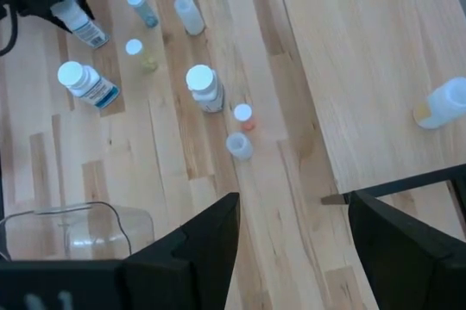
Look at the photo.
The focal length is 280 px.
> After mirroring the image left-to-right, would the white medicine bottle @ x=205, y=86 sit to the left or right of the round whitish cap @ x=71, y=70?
left
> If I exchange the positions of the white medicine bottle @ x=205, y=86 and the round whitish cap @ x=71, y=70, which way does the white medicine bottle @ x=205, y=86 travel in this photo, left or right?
left
